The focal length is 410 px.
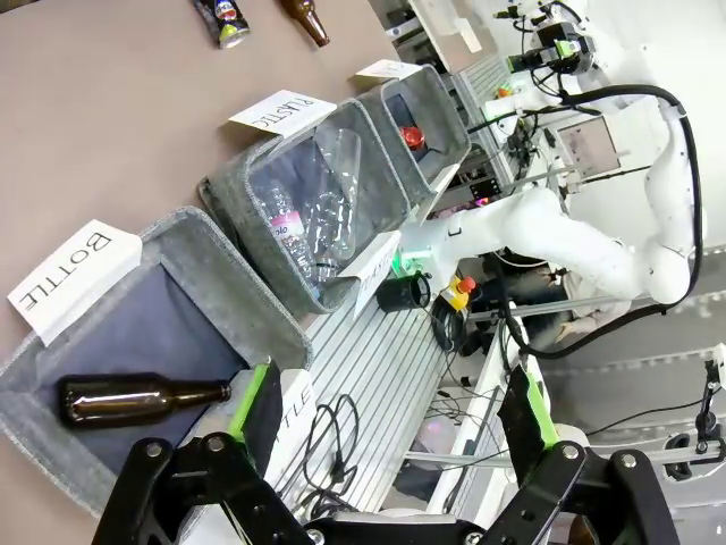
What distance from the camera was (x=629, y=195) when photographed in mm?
2573

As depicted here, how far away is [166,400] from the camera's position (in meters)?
0.368

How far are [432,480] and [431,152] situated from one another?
2.592ft

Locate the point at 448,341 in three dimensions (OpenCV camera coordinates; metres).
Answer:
(0.244, 0.178, 1.148)

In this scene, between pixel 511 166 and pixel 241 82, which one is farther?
pixel 511 166

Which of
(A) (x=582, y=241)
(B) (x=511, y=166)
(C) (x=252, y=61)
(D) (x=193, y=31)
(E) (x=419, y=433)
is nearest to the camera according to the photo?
(D) (x=193, y=31)

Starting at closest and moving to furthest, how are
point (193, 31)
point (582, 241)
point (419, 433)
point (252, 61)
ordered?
point (193, 31), point (252, 61), point (582, 241), point (419, 433)

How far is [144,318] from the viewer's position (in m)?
0.410

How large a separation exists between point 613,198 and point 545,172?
1009 mm

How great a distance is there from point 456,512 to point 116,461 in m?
0.794

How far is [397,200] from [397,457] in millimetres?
608

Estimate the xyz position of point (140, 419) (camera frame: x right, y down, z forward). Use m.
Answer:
(-0.220, 0.139, 0.350)

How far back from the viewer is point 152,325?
416 millimetres

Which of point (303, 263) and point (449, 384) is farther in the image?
point (449, 384)

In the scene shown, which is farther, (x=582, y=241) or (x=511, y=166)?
(x=511, y=166)

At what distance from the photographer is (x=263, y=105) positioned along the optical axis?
0.538 m

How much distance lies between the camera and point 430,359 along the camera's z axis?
1.094 m

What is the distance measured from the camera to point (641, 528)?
64 mm

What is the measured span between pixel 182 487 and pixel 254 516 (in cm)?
2.8

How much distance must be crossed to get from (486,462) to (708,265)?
3064 mm

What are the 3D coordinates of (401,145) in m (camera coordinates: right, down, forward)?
(0.067, -0.234, 0.701)

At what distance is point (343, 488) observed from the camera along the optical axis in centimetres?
76.1

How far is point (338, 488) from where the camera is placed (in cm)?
75.1
